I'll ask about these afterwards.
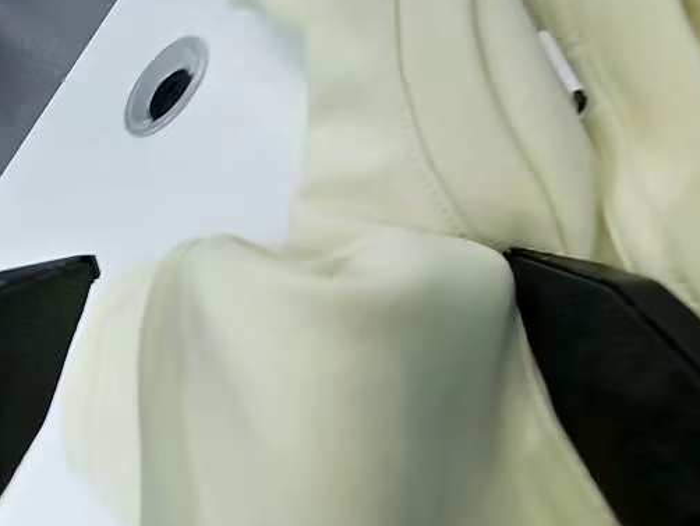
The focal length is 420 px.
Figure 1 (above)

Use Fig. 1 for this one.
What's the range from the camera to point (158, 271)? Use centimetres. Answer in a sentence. The depth is 11.0 centimeters.
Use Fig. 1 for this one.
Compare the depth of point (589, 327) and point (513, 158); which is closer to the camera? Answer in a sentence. Point (589, 327) sits closer.
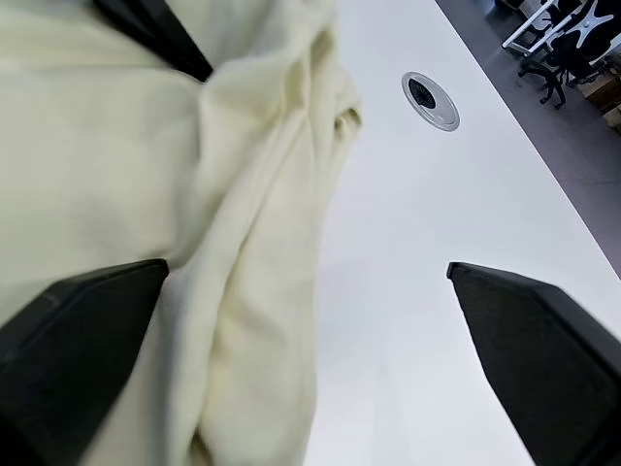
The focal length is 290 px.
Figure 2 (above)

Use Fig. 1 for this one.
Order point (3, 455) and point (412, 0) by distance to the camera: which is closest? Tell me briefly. Point (3, 455), by the look of it.
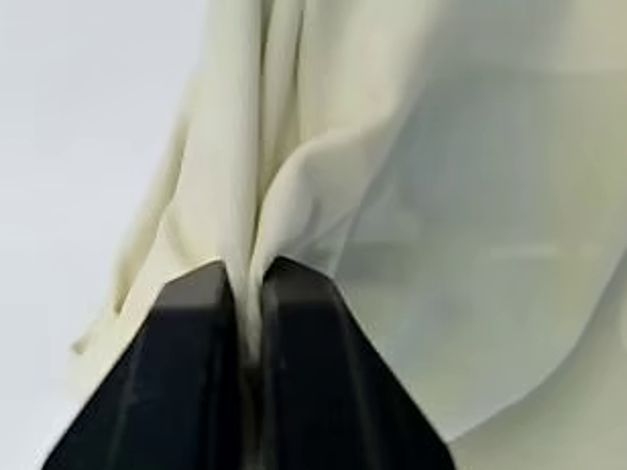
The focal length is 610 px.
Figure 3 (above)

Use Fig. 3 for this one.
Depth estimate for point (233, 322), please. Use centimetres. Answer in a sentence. It's roughly 7.9 centimeters from the lens.
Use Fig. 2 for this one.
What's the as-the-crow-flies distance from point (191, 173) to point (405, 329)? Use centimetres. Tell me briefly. Straight line: 11.5 centimeters.
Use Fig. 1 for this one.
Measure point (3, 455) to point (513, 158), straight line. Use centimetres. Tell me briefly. Just about 11.2 centimeters.
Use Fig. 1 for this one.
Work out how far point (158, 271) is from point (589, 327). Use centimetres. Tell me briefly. Just about 9.9 centimeters.
